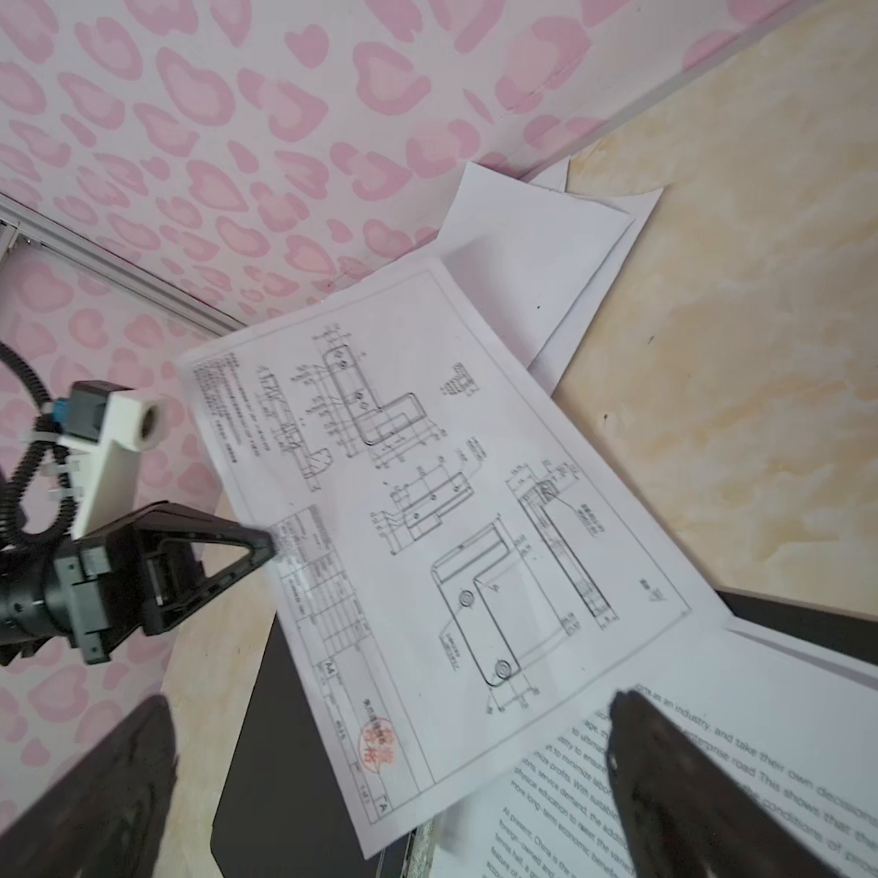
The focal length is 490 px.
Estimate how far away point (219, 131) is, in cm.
49.7
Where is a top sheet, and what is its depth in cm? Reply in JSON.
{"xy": [483, 583], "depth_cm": 27.8}
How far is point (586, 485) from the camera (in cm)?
27.4
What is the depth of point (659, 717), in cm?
8.3
